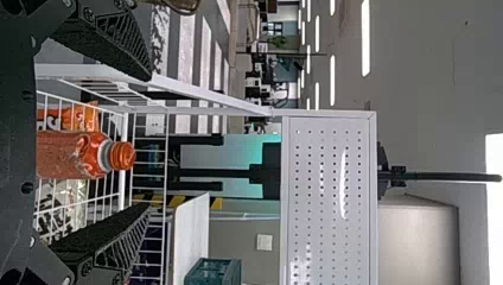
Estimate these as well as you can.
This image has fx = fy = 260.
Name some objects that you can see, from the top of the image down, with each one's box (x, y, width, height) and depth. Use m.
1. orange snack bag: [37, 104, 63, 28]; 0.517 m
2. white perforated metal panel: [282, 118, 94, 167]; 0.513 m
3. orange bottle: [37, 131, 99, 48]; 0.313 m

